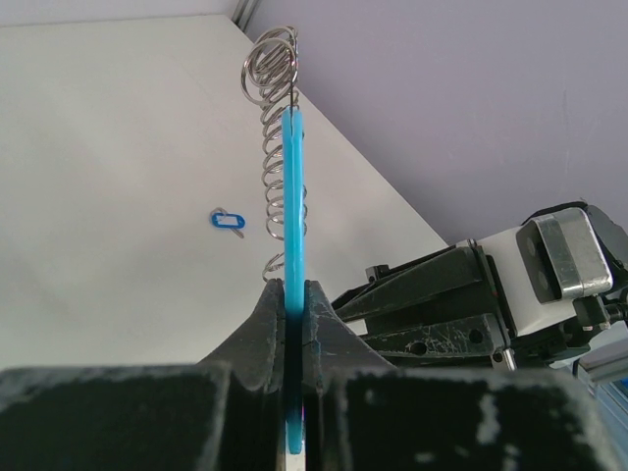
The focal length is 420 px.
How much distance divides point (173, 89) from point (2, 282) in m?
0.393

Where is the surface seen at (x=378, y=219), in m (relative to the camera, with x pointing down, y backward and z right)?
(-0.029, -0.755, 0.113)

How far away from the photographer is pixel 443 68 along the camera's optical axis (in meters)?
0.755

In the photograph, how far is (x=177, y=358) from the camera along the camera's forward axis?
43.1 centimetres

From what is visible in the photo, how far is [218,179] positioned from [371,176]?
1.083 feet

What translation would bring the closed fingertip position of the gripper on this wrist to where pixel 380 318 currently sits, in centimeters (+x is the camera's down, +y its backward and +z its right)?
(3.1, -10.4, 4.6)

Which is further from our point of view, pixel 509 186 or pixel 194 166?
pixel 509 186

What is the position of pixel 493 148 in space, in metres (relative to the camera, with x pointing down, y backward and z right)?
(-0.155, -0.765, 0.320)

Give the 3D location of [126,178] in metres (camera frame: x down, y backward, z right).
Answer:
(-0.072, -0.520, -0.234)

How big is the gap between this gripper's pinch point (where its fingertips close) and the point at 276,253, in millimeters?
438

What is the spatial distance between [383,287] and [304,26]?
2.477 ft

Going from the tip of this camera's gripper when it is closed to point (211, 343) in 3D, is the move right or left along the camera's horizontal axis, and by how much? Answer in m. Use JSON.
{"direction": "left", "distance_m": 0.106}

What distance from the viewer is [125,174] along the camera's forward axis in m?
0.523

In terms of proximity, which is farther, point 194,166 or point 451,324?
point 194,166

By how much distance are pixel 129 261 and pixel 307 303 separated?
15.78 inches

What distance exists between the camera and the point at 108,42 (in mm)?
637

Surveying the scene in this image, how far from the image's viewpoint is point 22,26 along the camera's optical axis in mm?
562

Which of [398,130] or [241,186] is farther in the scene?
[398,130]

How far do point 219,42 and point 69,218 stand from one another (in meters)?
0.503

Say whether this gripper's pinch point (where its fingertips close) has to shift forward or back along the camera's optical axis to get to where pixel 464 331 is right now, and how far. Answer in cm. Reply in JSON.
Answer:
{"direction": "forward", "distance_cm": 8.2}

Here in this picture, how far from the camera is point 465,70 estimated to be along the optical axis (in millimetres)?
737

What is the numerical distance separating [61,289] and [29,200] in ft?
0.360

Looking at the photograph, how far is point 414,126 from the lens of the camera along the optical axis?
824 mm

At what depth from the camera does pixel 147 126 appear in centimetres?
58.7

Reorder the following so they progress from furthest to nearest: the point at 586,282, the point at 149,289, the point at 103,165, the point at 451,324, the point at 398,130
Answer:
the point at 398,130, the point at 103,165, the point at 149,289, the point at 451,324, the point at 586,282

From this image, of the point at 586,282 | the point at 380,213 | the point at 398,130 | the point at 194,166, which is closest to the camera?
the point at 586,282

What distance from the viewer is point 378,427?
31mm
